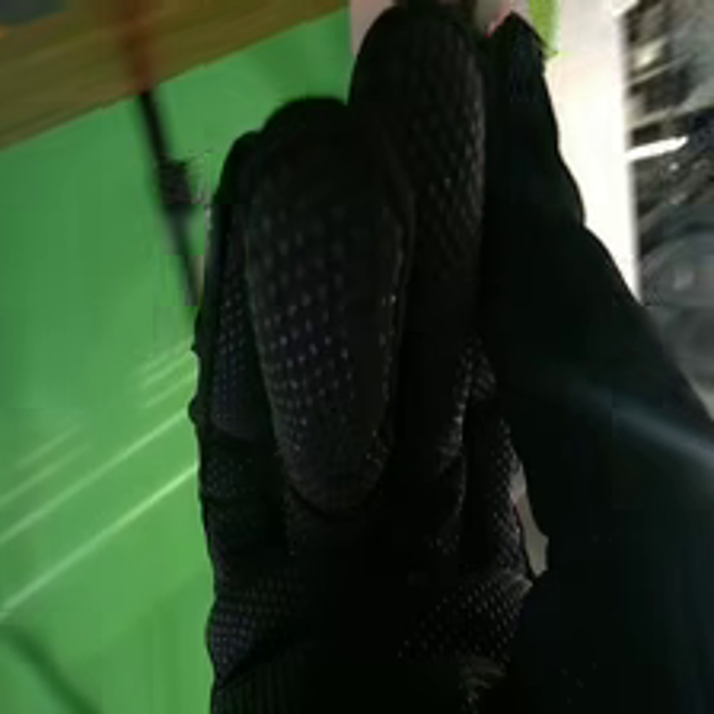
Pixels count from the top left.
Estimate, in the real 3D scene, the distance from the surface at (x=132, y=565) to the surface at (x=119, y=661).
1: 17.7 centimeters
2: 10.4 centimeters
1
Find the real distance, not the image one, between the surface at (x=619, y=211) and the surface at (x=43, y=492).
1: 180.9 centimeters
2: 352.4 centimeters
2
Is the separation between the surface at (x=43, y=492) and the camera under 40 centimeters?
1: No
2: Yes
1
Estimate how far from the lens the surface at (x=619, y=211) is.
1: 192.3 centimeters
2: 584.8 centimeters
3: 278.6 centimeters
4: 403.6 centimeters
3
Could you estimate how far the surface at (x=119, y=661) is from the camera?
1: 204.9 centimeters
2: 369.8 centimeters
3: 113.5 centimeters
3
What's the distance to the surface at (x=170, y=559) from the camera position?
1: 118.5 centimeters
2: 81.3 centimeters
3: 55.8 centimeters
1
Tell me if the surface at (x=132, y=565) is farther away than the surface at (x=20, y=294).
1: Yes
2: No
1
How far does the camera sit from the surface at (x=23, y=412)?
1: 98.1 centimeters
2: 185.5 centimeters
1
